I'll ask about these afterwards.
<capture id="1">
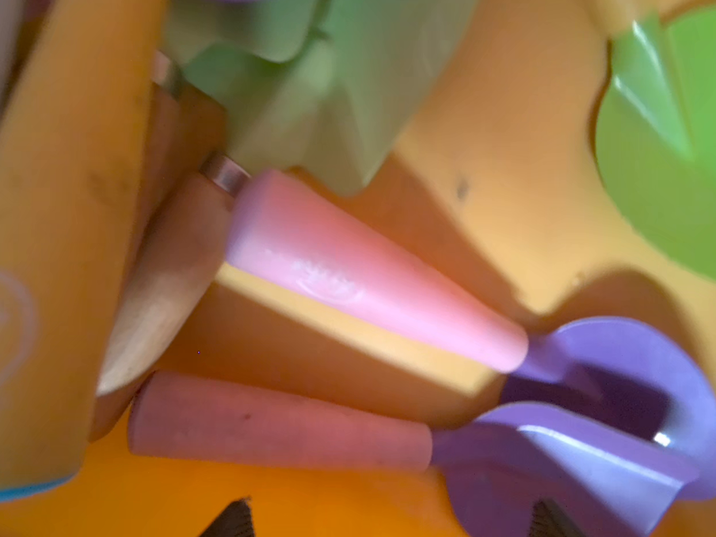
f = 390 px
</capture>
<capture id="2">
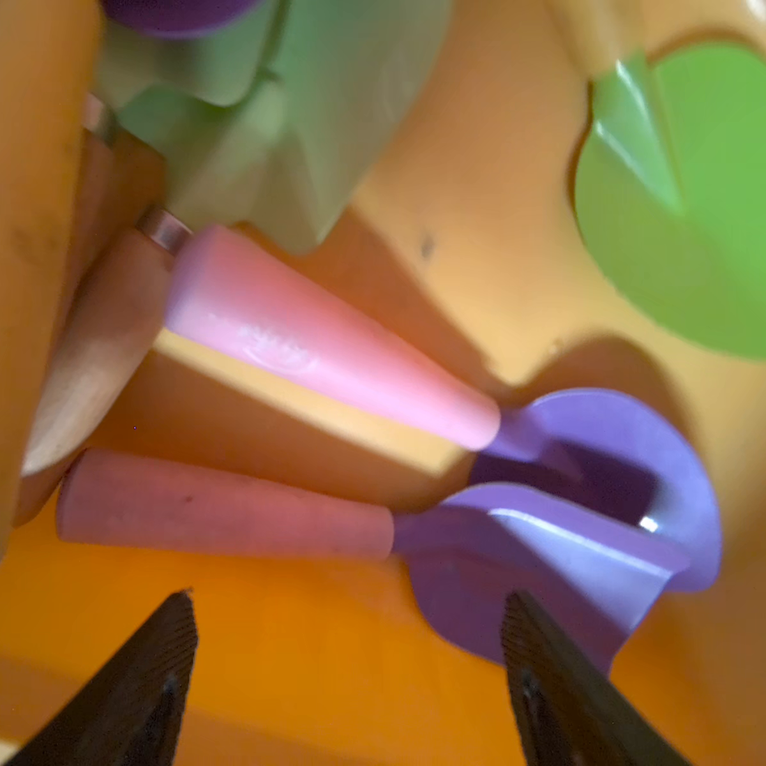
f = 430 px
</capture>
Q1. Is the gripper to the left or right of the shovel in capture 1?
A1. left

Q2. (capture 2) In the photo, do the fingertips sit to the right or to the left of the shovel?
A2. left

